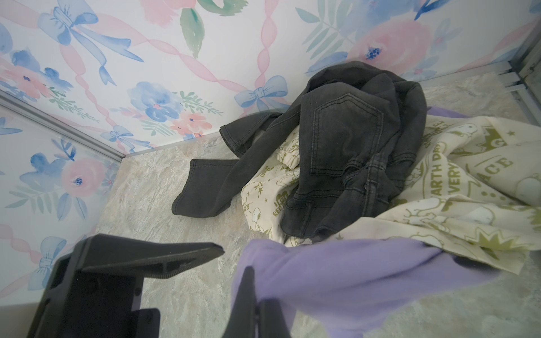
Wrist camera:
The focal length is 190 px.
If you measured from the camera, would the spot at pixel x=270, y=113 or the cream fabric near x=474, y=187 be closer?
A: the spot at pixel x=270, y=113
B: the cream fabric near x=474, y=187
B
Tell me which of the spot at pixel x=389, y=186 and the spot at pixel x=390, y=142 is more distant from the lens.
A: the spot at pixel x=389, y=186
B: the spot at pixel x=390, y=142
B
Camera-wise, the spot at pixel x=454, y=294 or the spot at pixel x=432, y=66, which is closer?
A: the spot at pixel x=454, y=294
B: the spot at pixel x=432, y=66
A
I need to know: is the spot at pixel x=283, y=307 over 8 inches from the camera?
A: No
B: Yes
A
